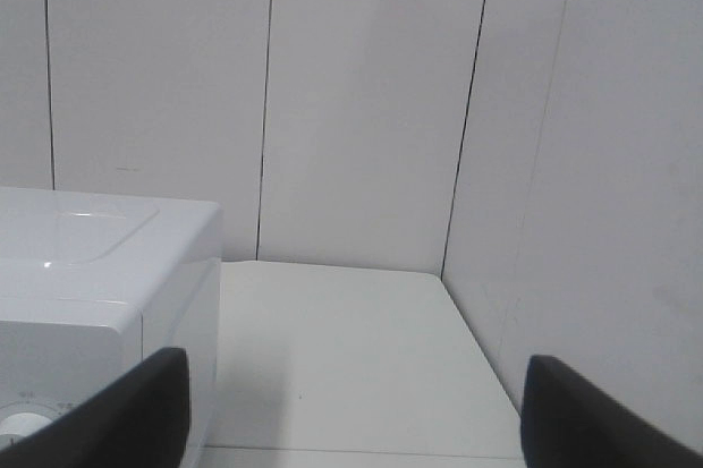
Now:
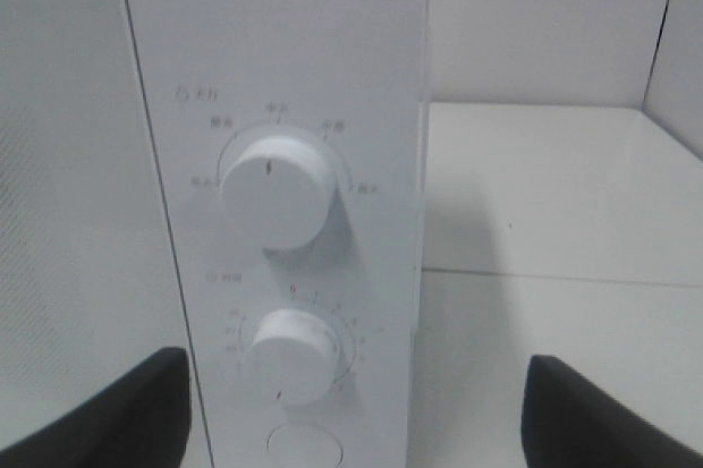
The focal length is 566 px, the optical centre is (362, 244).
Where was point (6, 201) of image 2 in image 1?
out of view
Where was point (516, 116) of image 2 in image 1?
[337, 284]
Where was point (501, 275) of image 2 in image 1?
[280, 450]
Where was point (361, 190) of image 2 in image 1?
hidden
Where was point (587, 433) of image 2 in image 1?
on the gripper
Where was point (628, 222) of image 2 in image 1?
[395, 393]
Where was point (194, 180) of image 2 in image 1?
out of view
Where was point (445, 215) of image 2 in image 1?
[248, 388]
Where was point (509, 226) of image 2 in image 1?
[300, 397]
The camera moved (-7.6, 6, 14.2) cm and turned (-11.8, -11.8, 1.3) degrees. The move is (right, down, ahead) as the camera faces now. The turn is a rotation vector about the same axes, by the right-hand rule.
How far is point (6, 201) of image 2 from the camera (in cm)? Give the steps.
Same point in image 1: out of view, so can't triangulate
Depth ~ 20.7 cm
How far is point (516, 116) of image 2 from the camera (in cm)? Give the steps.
Same point in image 1: (337, 284)
Lens distortion: small
With the camera's turn undone = (337, 284) rotated by (11.8, 11.8, -1.3) degrees = (455, 165)
Parallax in x = 455 - 516 = -61 px
Pixels from centre = 455 - 362 = 93 px
Depth = (focal length * move right - pixels from centre * move ahead) / parallax = (566 * (-7.6) - 93 * 14.2) / (-61) = (-4301.6 - 1320.6) / (-61) = -5622.2 / (-61) = 92.2 cm
